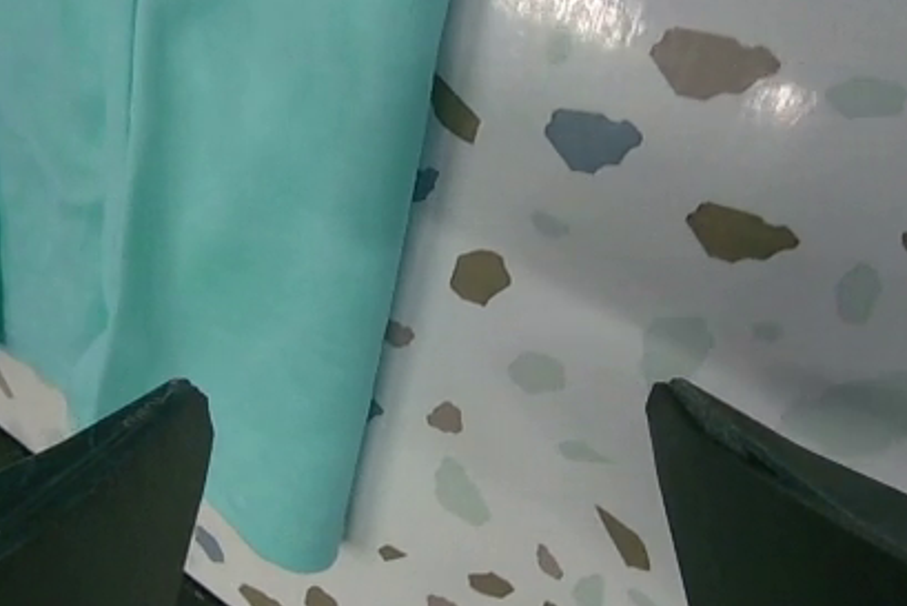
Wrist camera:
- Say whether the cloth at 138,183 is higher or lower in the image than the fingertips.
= higher
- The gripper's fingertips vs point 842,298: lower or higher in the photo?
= lower
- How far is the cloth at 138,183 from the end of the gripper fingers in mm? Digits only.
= 108
